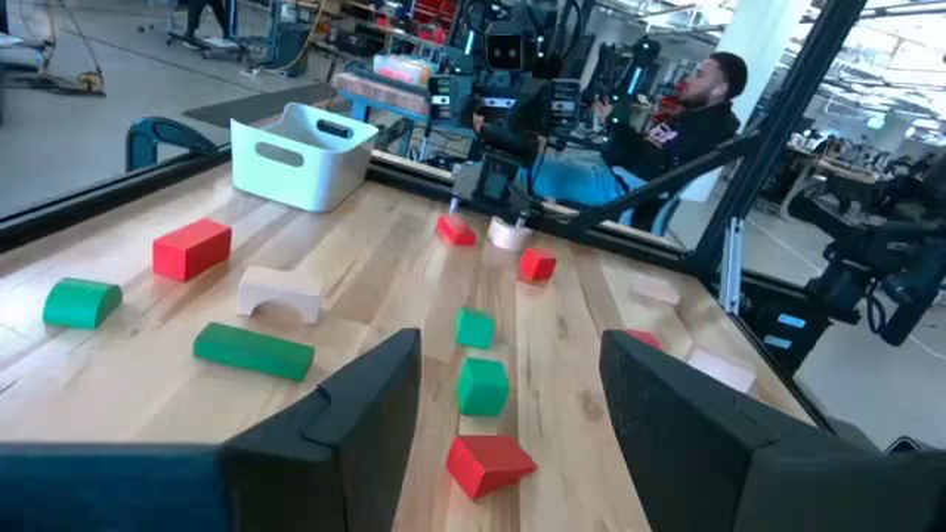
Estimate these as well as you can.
If I'm facing the camera, should I look to my left or right of the red block seen at (192,249) to find the green cube seen at (484,382)? left
If this photo were rotated 180 degrees, would the green bar seen at (231,346) end up right of centre? yes
Which edge of the photo, left or right, is the red block seen at (192,249) farther from? right
If a person has spotted the green bar seen at (231,346), is looking rightward in the picture the right advice for finding the green cube seen at (484,382)? yes
Suppose the image is a map with north at the top. Is the red block seen at (192,249) north of the green bar seen at (231,346)? yes
